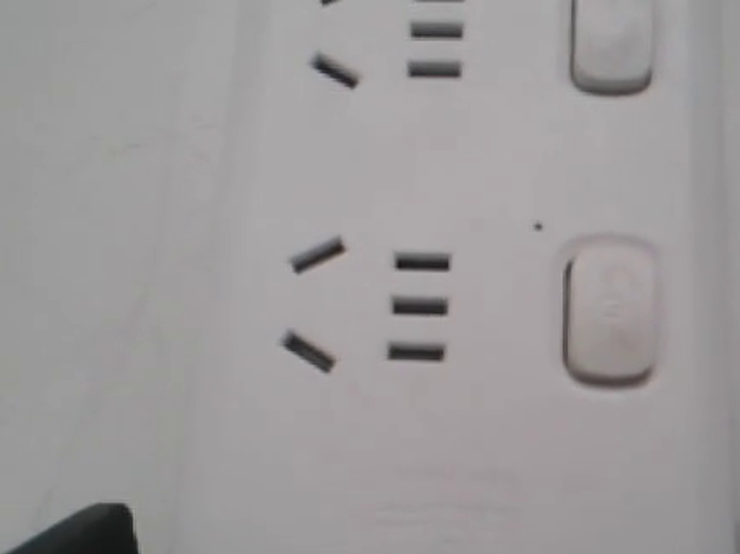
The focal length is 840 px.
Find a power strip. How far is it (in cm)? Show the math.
Pixel: (459, 495)
Endpoints: (225, 361), (710, 361)
Size in the image = 710 − 225 = 485 px
True size ≈ 6.4 cm
Depth = focal length × true size / size in the image = 840 × 6.4 / 485 = 11.1 cm
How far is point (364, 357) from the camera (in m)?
0.111
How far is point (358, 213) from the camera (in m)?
0.116
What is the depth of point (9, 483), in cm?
13.7
